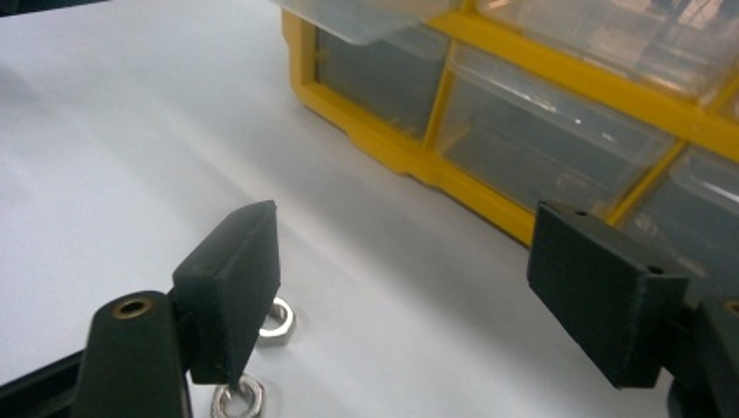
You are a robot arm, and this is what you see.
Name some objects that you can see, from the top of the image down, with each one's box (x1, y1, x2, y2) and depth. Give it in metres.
- yellow drawer organizer: [282, 0, 739, 293]; 0.173 m
- metal hex nut: [258, 298, 296, 347]; 0.197 m
- metal hex nut: [211, 374, 265, 418]; 0.174 m

